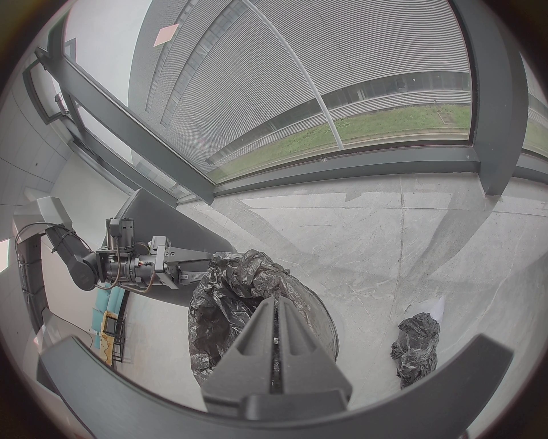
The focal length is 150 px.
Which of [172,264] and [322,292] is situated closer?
[172,264]

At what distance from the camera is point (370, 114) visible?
0.309 m

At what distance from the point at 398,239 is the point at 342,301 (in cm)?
20.3

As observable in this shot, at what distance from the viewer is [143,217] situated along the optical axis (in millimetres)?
312

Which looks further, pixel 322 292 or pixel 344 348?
pixel 322 292

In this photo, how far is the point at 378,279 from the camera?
0.920 feet

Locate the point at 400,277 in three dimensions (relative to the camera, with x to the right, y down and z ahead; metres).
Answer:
(0.280, 0.126, 0.250)

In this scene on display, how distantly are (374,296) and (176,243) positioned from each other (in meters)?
0.525

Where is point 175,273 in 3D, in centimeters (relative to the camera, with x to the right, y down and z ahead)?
(-18.8, 10.2, 24.1)

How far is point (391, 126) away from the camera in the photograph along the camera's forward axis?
306 millimetres

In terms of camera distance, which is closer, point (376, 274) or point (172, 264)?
point (172, 264)

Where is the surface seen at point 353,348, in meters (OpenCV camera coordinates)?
(0.174, 0.279, 0.234)

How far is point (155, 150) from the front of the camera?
2.473 feet

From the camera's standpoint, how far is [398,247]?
28.0 centimetres

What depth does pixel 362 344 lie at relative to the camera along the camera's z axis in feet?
0.753

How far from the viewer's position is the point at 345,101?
30.7cm

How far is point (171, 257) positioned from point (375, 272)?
1.378 feet

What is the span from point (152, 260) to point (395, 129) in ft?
2.185

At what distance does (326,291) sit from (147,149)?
3.994ft

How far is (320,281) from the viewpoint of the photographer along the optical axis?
1.181 feet

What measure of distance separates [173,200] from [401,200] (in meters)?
2.490
